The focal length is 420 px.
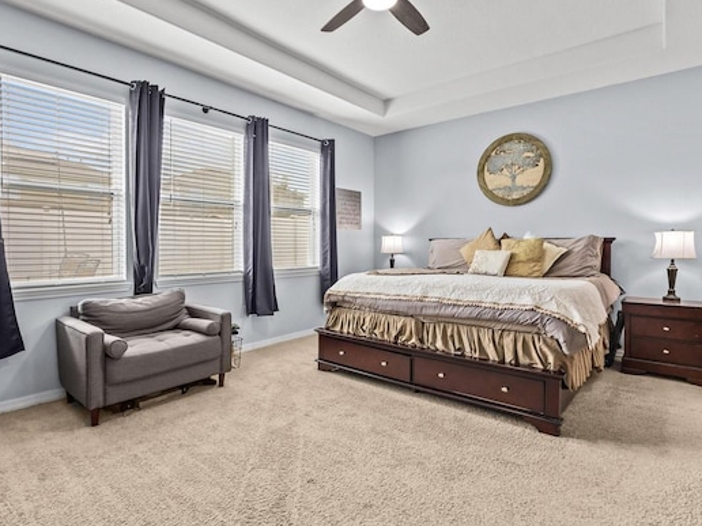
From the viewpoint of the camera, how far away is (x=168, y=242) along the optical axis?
3.81m

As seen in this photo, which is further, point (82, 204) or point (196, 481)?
point (82, 204)

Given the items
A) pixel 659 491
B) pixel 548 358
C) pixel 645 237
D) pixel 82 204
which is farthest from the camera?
pixel 645 237

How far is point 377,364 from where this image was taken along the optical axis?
338cm

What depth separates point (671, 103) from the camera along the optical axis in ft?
12.7

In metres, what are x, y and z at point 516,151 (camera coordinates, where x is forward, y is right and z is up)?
(4.77, 1.91, 1.29)

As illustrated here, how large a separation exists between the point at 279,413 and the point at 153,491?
97cm

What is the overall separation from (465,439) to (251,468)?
1213 mm

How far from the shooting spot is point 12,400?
292cm

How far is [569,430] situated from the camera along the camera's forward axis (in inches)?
101

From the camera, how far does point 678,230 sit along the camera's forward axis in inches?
153

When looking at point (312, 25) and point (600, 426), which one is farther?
point (312, 25)

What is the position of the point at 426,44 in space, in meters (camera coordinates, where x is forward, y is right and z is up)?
(3.66, 0.67, 1.95)

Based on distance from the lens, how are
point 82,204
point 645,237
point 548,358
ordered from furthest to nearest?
point 645,237 → point 82,204 → point 548,358

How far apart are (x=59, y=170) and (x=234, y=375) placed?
2101 millimetres

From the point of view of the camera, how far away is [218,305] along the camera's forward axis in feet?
13.8

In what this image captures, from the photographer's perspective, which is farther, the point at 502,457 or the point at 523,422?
the point at 523,422

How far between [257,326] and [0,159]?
2.60 m

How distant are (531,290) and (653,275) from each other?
216 centimetres

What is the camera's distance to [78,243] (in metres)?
3.24

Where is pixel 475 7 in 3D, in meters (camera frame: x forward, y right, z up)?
(3.09, 0.94, 1.93)

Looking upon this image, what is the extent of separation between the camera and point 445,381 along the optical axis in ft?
9.84

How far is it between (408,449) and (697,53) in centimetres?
401
